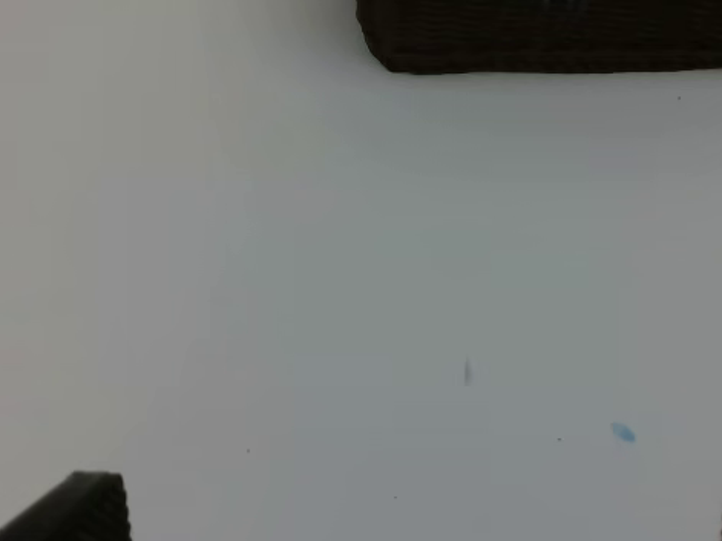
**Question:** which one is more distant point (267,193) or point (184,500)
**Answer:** Point (267,193).

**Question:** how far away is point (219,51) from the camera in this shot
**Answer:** 54.9 cm.

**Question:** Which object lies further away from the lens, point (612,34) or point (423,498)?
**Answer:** Point (612,34).

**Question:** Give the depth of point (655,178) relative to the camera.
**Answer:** 50.1 cm.

